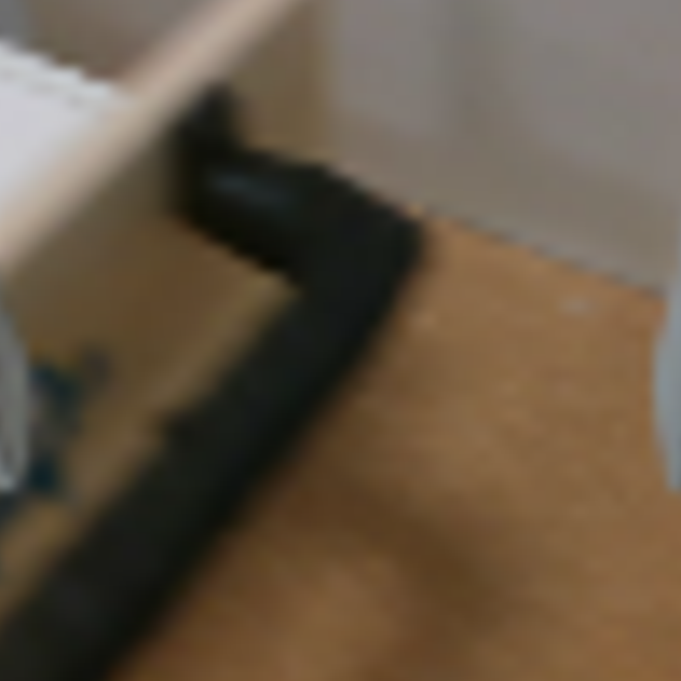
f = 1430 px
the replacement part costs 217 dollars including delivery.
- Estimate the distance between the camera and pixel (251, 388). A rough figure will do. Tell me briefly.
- 35 centimeters, roughly.
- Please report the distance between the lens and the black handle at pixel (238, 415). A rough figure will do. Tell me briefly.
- 35 centimeters from the camera.
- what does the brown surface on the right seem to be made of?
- wood or something wood-like
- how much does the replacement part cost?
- 217 dollars
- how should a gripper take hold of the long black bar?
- grip across its straight section
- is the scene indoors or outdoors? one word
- indoors
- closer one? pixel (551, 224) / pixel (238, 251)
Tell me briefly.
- Looks like pixel (238, 251).
